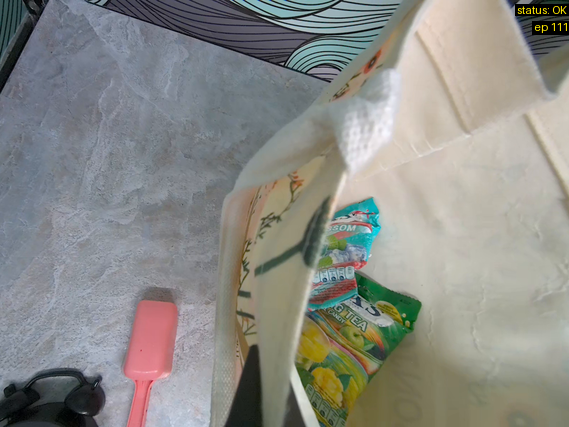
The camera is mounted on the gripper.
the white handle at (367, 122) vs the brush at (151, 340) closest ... white handle
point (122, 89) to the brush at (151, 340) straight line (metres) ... 0.349
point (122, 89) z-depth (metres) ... 0.356
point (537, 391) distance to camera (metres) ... 0.209
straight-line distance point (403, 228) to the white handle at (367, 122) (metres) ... 0.251
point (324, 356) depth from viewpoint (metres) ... 0.228
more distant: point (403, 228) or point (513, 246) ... point (403, 228)
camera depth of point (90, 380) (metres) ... 0.238
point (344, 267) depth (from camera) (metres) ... 0.280
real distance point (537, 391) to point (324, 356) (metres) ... 0.165
